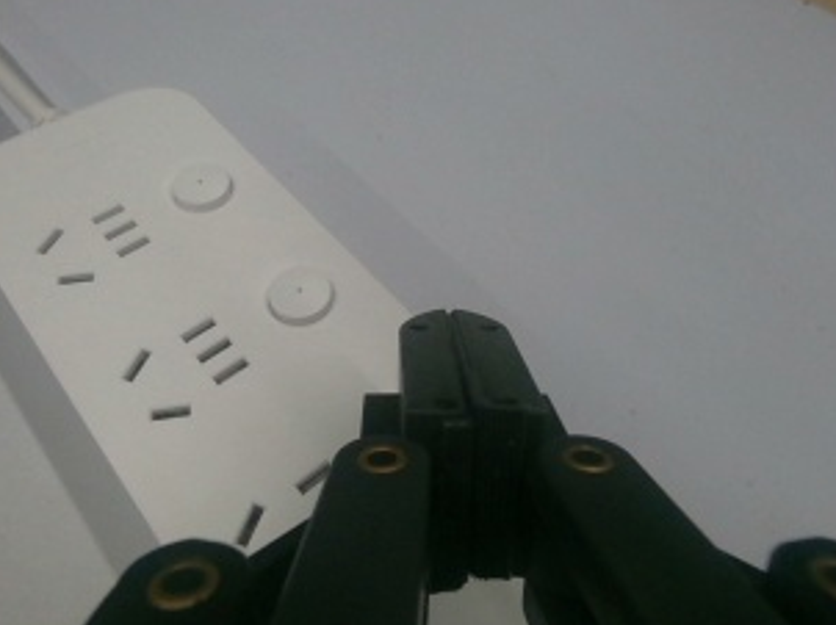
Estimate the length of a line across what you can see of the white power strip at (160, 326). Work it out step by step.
True size ~ 8.9 cm
Edges: (23, 407), (324, 231)
Apparent size = sqrt((324 - 23)**2 + (407 - 231)**2) = 349 px
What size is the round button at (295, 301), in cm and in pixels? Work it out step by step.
True size ~ 1.5 cm
Edges: (278, 319), (323, 274)
Apparent size = sqrt((323 - 278)**2 + (319 - 274)**2) = 64 px
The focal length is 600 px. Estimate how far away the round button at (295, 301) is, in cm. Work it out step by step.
Depth = focal length * true size / apparent size = 600 * 1.5 / 64 = 14.1 cm
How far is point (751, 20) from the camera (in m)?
0.264
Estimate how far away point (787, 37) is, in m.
0.259
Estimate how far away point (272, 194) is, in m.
0.152
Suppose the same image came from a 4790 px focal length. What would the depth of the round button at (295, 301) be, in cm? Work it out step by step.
Depth = focal length * true size / apparent size = 4790 * 1.5 / 64 = 112.3 cm
